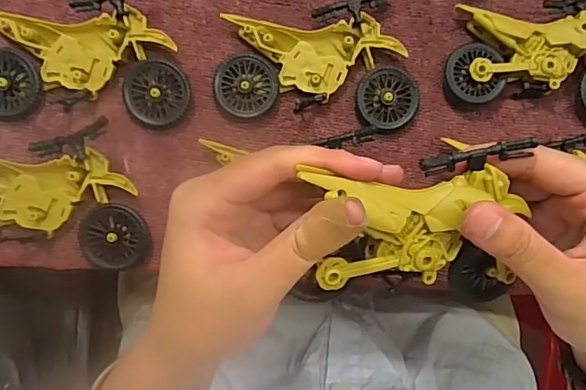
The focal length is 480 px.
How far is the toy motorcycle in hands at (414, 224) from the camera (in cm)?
20.1
